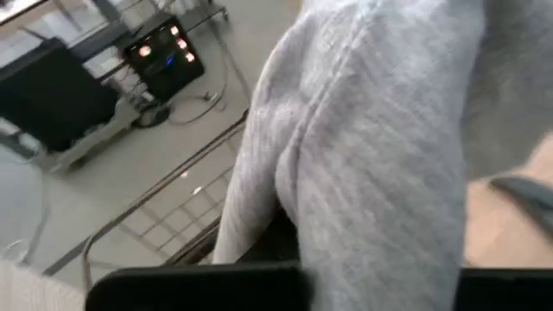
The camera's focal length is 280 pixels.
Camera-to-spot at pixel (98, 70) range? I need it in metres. 2.12 metres.
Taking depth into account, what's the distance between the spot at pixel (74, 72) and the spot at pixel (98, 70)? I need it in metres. 0.33 metres.
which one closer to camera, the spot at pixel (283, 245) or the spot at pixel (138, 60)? The spot at pixel (283, 245).
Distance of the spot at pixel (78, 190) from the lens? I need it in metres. 1.90 metres.
